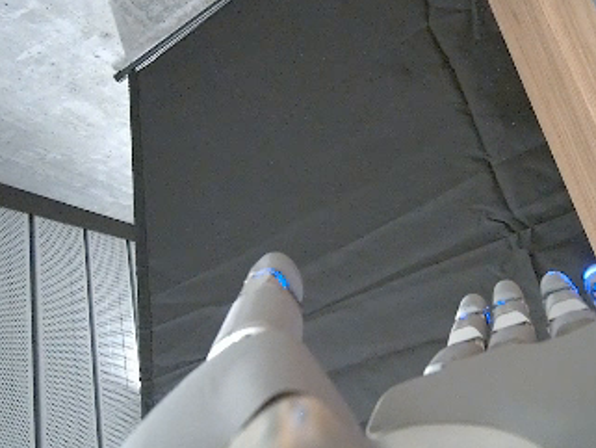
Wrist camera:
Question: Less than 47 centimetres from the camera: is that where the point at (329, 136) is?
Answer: No.

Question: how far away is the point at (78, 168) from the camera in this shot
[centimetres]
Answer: 163.5 centimetres.

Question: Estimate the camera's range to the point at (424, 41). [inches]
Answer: 28.0 inches.

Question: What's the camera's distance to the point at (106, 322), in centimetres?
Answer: 182.8 centimetres.

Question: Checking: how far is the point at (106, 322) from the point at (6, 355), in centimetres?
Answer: 35.9 centimetres.

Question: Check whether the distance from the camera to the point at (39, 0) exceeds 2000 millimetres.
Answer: No.

